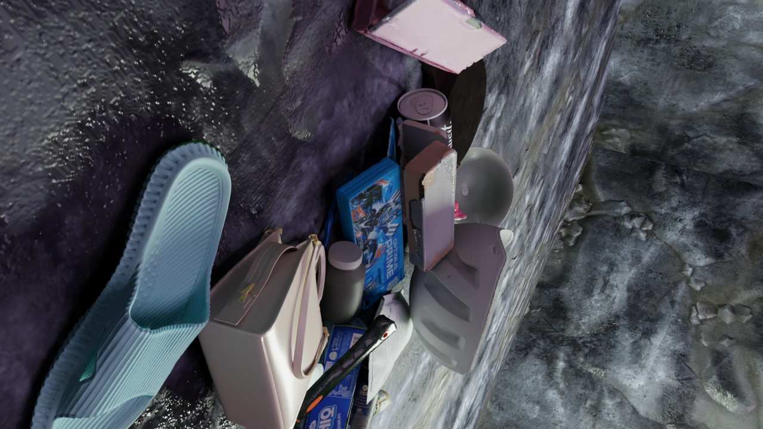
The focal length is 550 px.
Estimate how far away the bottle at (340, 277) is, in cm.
72.1
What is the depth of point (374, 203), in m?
0.753
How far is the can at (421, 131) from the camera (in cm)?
81.1
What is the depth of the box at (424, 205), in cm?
77.3
